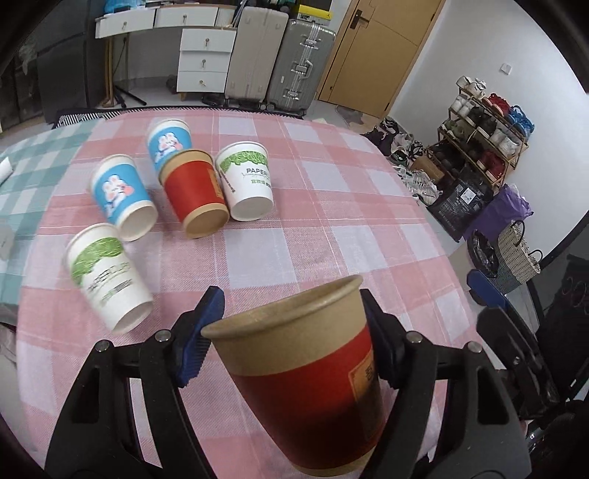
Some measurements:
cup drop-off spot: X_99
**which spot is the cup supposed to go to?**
X_99

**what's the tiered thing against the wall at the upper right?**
It's a rack with shoes on it.

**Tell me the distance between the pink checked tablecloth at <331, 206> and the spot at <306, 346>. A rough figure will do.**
Roughly 374 mm

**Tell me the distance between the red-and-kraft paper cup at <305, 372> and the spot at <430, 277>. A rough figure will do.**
Roughly 453 mm

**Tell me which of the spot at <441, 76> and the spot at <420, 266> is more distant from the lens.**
The spot at <441, 76>

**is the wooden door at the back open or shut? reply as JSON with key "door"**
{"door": "shut"}

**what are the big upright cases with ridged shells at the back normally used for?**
packing belongings for travel

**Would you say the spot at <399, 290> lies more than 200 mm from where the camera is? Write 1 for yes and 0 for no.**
1

